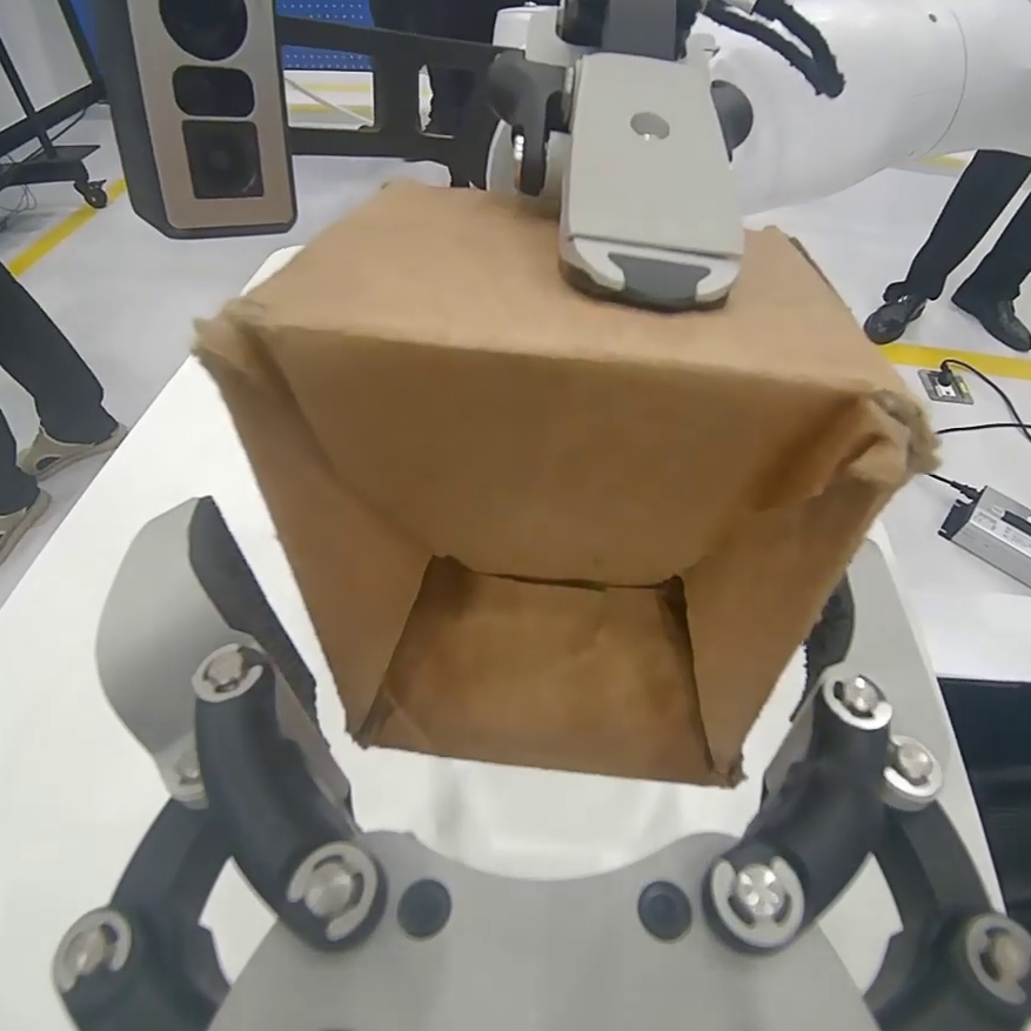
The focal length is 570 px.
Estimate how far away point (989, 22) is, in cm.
23.6
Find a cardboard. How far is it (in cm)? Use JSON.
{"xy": [567, 530], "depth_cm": 7.2}
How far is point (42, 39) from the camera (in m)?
2.295
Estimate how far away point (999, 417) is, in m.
1.413
